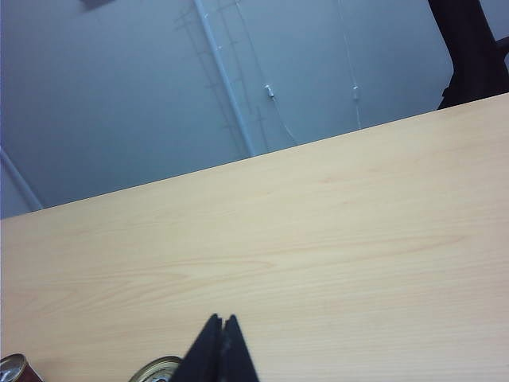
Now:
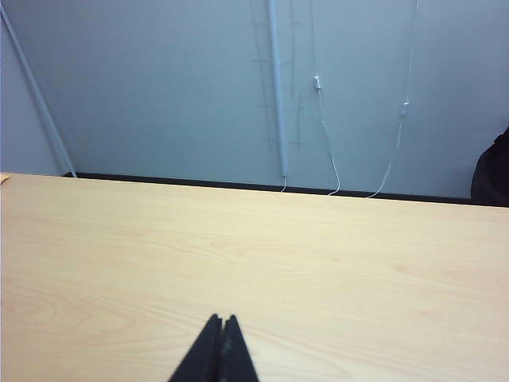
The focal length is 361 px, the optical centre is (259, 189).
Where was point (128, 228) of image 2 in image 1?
[80, 227]
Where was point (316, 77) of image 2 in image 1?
[267, 86]
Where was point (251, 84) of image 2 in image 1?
[210, 109]
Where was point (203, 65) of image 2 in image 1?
[161, 102]
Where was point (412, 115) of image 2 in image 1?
[365, 98]
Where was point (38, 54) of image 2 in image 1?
[7, 132]
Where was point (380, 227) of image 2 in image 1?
[312, 159]
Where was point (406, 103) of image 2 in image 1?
[355, 87]
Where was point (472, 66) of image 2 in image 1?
[404, 37]
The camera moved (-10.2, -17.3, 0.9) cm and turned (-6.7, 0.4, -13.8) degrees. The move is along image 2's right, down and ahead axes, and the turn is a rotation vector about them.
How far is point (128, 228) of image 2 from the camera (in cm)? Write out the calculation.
Match in image 1: (80, 227)
Lens distortion: small
With the camera's turn undone = (80, 227) rotated by (6.7, -0.4, 13.8) degrees = (78, 141)
Disparity in y = 141 - 228 = -87 px
Pixels from centre = 141 - 189 = -48 px
Depth = (focal length · move down - pixels from centre · move ahead) / disparity = (361 · (-17.3) - (-48) · 0.9) / (-87) = (-6245.3 - (-43.2)) / (-87) = -6202.1 / (-87) = 71.3 cm
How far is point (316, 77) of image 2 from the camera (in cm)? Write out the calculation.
Match in image 1: (267, 86)
Lens distortion: small
With the camera's turn undone = (267, 86) rotated by (6.7, -0.4, 13.8) degrees = (295, 44)
Disparity in y = 44 - 77 = -33 px
Pixels from centre = 44 - 189 = -145 px
Depth = (focal length · move down - pixels from centre · move ahead) / disparity = (361 · (-17.3) - (-145) · 0.9) / (-33) = (-6245.3 - (-130.5)) / (-33) = -6114.8 / (-33) = 185.3 cm
